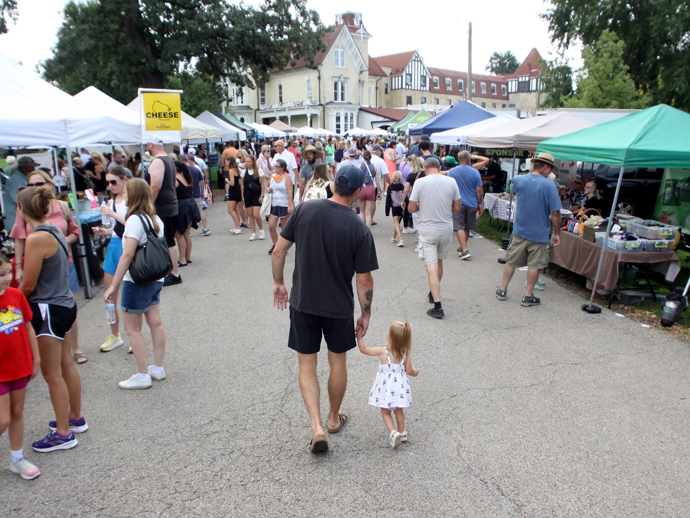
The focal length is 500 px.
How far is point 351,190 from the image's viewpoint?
3114 millimetres

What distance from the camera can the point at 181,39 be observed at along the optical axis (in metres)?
19.8

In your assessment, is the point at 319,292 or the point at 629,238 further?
the point at 629,238

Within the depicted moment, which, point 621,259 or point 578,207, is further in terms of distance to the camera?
point 578,207

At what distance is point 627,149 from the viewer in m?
5.88

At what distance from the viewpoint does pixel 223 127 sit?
20.3 meters

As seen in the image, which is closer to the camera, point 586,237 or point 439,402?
point 439,402

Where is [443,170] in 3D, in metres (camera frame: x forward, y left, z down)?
(11.49, -2.25, -2.03)

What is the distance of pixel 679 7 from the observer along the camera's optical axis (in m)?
18.3

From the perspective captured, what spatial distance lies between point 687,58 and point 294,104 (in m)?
38.4

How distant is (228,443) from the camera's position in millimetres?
3388

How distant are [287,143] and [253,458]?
2426cm

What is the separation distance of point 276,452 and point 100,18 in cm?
2323

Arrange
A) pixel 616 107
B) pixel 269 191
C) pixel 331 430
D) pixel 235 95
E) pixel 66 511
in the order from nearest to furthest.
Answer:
1. pixel 66 511
2. pixel 331 430
3. pixel 269 191
4. pixel 616 107
5. pixel 235 95

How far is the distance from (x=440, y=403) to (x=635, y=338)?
2.76 meters

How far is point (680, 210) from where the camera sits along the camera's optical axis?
9.09 meters

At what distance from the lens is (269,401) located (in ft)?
13.0

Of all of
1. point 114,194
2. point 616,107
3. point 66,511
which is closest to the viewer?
point 66,511

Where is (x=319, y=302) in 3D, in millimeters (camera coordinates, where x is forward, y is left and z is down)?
(3106, 156, 272)

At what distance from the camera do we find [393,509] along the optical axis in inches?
109

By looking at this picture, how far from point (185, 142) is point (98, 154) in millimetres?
7190

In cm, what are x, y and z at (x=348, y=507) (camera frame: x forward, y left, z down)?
(278, -2, 139)

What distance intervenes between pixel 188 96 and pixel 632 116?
33361mm
